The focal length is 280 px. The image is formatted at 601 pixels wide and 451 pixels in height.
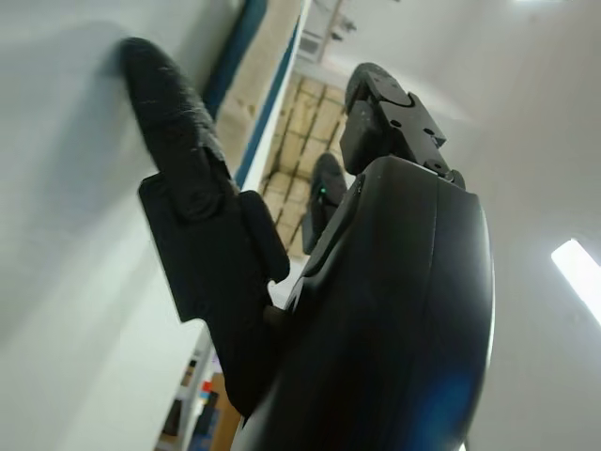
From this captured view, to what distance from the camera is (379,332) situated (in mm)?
56

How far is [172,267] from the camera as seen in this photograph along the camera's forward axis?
0.072 meters

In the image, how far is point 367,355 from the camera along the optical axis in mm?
55

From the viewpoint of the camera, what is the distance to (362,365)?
55mm

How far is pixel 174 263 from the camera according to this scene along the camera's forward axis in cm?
7.2
